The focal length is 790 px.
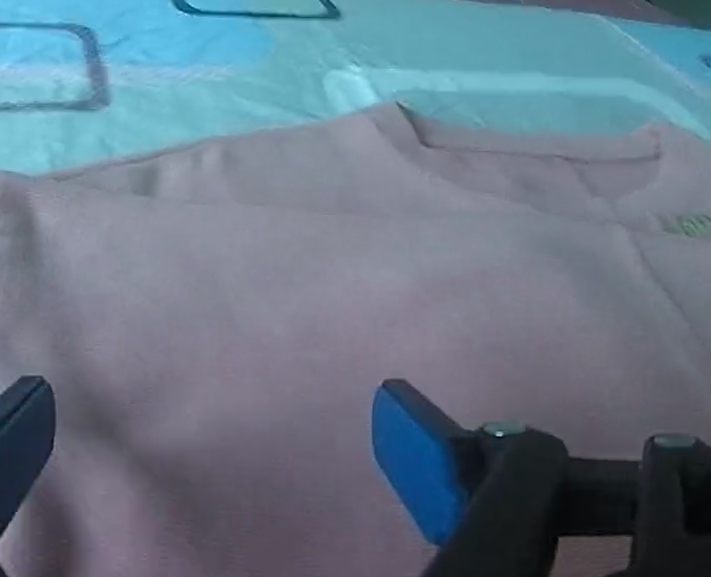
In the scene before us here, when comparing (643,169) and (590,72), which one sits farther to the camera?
(590,72)

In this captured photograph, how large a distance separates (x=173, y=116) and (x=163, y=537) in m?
0.214

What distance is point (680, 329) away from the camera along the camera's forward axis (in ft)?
0.912

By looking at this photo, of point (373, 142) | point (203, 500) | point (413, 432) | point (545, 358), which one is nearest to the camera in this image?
point (413, 432)

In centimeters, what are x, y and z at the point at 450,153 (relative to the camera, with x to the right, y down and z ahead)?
(4.4, -6.0, 34.9)

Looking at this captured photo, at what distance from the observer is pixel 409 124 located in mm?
352

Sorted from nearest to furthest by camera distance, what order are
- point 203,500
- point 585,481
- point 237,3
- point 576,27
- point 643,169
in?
point 585,481
point 203,500
point 643,169
point 237,3
point 576,27

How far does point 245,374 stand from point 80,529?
0.070 metres

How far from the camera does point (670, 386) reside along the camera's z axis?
251 millimetres

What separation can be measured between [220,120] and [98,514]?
214 mm

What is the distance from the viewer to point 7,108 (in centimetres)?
30.6

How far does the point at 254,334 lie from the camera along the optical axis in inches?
9.19

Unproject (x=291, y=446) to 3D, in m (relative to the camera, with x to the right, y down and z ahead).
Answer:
(-0.016, 0.042, 0.203)

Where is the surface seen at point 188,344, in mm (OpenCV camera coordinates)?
(-48, 17, 223)

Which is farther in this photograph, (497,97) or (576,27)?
(576,27)

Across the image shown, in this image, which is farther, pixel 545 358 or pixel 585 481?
pixel 545 358

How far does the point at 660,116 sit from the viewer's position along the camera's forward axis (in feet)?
1.504

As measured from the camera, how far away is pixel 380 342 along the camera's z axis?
9.58 inches

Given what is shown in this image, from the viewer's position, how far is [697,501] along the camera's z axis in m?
0.093

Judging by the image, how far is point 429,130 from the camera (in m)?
0.366

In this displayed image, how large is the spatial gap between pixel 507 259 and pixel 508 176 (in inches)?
2.71

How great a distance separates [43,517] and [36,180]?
0.138 meters

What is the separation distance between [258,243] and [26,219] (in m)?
0.080
